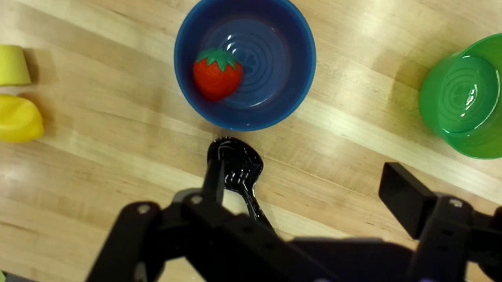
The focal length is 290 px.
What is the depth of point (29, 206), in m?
0.336
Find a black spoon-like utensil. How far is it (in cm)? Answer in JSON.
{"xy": [239, 160], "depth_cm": 30.3}
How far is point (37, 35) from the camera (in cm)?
29.4
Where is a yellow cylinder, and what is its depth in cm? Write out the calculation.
Pixel: (14, 65)
Edge pixels: (15, 45), (15, 85)
Size in pixels = 85 - 45 = 40 px
Actual size ≈ 4.0 cm
Distance = focal length · actual size / size in pixels = 290 · 4.0 / 40 = 29.0 cm
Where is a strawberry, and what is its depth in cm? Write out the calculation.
Pixel: (218, 80)
Edge pixels: (200, 53), (232, 93)
Size in pixels = √((232 - 200)² + (93 - 53)²) = 51 px
Actual size ≈ 4.7 cm
Distance = focal length · actual size / size in pixels = 290 · 4.7 / 51 = 26.7 cm
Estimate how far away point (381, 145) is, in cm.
33.2
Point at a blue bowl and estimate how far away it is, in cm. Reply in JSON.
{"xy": [271, 67], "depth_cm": 28.6}
